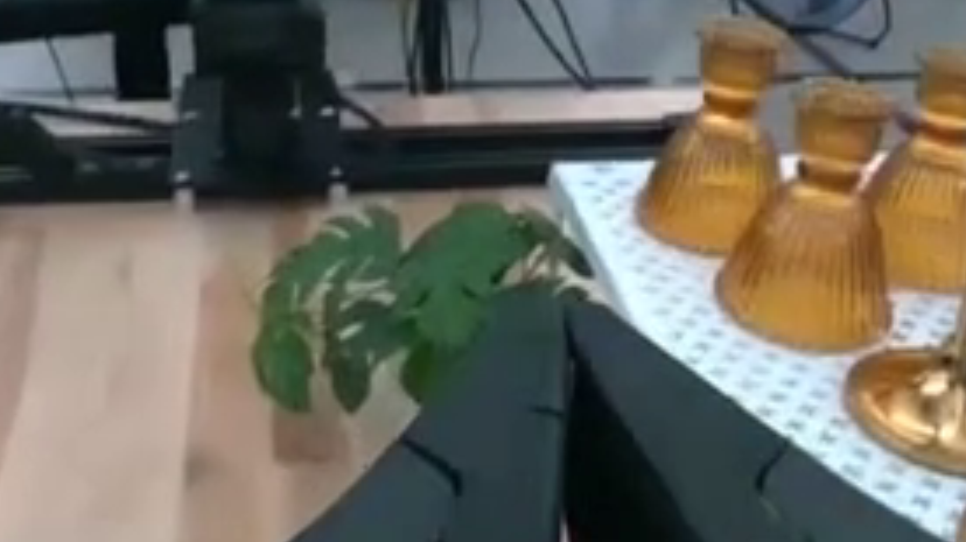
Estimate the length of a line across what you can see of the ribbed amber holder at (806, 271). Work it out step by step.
Physical span ~ 9.6 cm
Opposite edges: (805, 92), (805, 347)
Apparent span = 347 - 92 = 255 px
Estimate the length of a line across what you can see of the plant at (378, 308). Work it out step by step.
Physical span ~ 14.3 cm
Opposite edges: (265, 384), (527, 210)
Apparent span = sqrt((527 - 265)**2 + (384 - 210)**2) = 315 px
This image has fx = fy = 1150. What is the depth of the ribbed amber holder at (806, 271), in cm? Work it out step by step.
Distance = focal length * physical span / apparent span = 1150 * 9.6 / 255 = 43.3 cm
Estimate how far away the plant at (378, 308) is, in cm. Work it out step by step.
Distance = focal length * physical span / apparent span = 1150 * 14.3 / 315 = 52.2 cm
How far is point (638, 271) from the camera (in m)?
0.474
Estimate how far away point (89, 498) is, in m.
0.533
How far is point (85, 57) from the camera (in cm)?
112.3
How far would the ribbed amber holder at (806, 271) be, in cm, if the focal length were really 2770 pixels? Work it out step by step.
Distance = focal length * physical span / apparent span = 2770 * 9.6 / 255 = 104.3 cm
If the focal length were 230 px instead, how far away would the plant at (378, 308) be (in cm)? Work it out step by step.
Distance = focal length * physical span / apparent span = 230 * 14.3 / 315 = 10.4 cm
